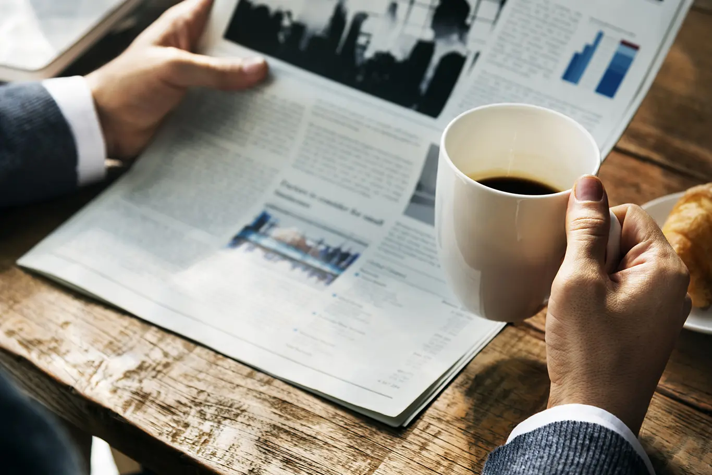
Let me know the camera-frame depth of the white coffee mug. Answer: 46.2 cm or so.
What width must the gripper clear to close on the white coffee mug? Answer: It measures about 9.4 cm.
